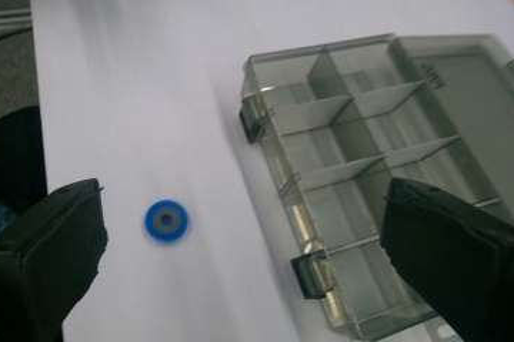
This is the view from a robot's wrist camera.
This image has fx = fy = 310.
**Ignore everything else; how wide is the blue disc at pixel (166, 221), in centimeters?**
2.8 centimeters

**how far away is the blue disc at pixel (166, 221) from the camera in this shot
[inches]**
8.3 inches

